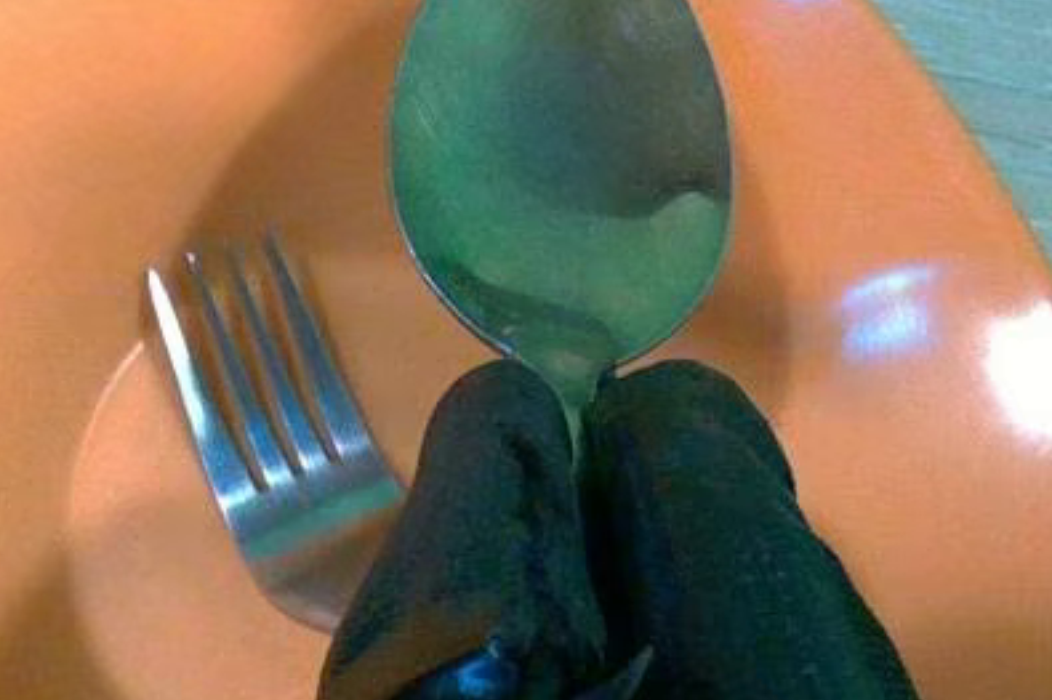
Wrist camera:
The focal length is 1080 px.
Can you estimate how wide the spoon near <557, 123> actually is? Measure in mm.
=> ~47 mm.
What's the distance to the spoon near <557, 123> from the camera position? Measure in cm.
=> ~12.5 cm.
